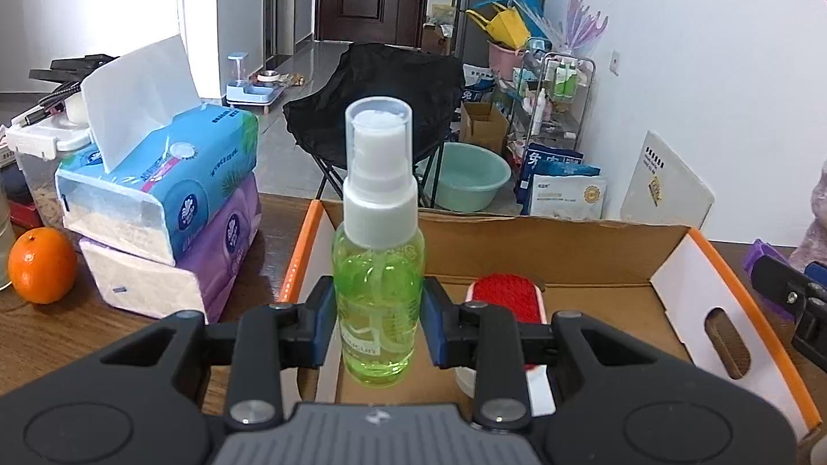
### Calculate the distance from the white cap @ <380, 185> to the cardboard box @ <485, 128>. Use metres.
About 2.00 m

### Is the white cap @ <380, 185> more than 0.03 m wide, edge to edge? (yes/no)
No

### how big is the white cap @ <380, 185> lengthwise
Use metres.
About 0.04 m

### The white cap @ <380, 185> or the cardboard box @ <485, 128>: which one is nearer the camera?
The white cap

